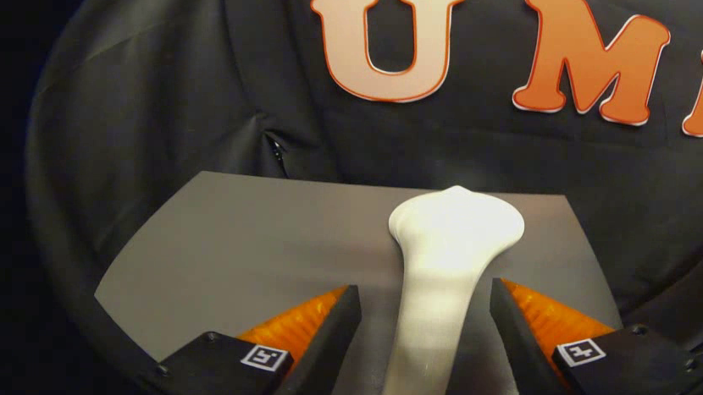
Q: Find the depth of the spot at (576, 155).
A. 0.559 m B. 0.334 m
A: A
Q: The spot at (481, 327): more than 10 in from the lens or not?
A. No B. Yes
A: A
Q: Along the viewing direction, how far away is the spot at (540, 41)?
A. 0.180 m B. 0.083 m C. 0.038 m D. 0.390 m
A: D
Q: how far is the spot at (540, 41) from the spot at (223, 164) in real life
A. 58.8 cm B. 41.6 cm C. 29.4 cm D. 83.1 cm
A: D
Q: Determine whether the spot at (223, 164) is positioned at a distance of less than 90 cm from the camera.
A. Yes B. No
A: A
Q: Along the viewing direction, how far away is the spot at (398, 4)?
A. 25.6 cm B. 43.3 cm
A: B
